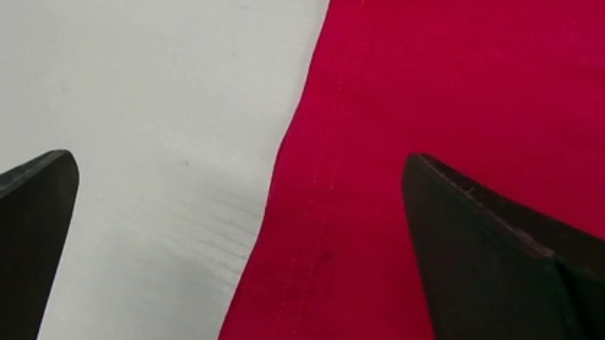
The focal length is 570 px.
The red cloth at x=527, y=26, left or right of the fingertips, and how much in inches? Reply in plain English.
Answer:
4.2 inches right.
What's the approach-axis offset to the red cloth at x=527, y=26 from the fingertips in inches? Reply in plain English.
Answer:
The red cloth at x=527, y=26: 3.0 inches.
